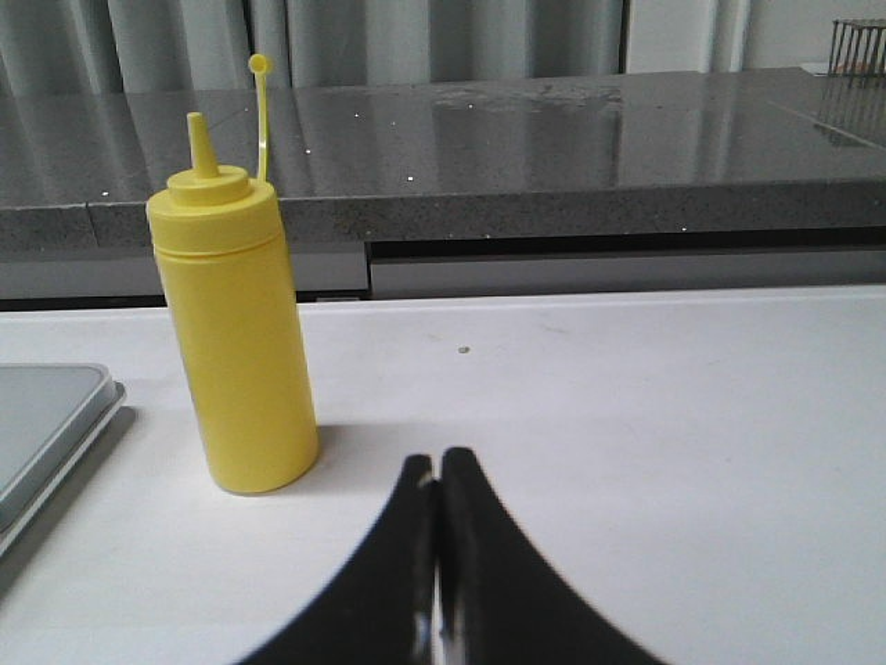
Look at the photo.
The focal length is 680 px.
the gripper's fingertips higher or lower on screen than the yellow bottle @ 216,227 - Lower.
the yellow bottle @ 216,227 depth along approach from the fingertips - 19.9 centimetres.
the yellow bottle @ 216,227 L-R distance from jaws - 10.0 centimetres to the left.
